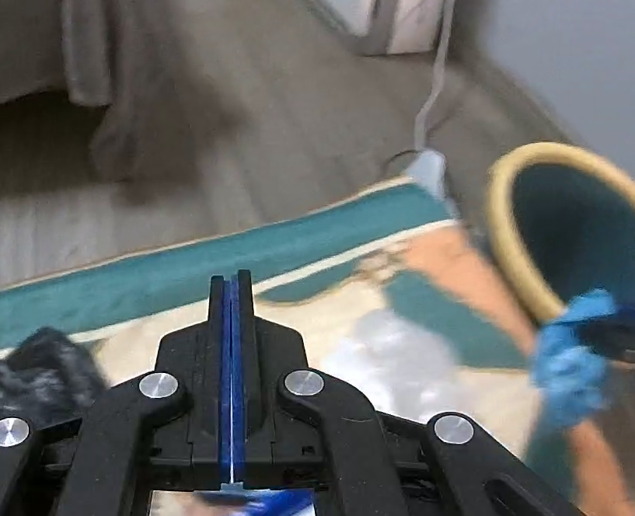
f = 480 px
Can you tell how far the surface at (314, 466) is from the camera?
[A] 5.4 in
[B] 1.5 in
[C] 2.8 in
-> C
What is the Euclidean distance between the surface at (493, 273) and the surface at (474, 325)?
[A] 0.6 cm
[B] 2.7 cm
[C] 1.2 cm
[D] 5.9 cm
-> D
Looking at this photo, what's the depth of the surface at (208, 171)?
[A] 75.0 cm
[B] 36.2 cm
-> A
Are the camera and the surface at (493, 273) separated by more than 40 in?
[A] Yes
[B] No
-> B
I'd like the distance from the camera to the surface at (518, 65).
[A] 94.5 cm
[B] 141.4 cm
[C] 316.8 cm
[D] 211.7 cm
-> A
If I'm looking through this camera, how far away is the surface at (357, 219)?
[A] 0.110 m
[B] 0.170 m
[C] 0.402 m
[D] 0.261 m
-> C
